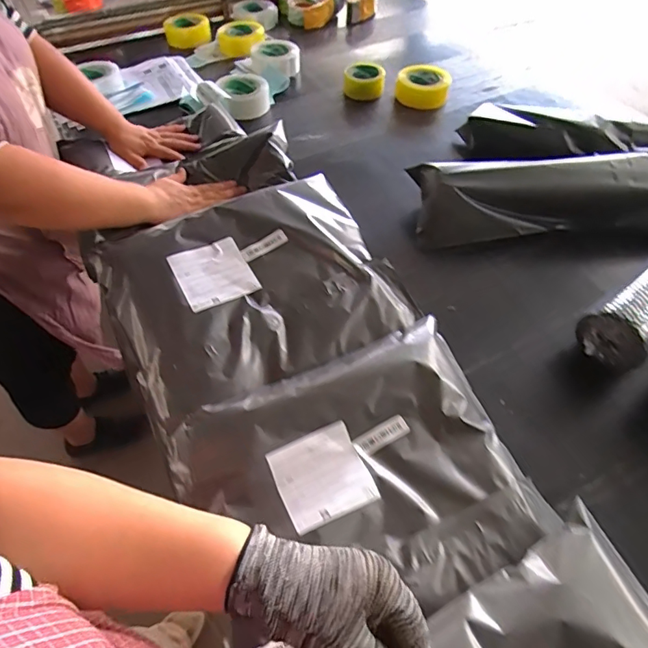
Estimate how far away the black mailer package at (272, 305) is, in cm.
67.2
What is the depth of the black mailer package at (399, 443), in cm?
53.3
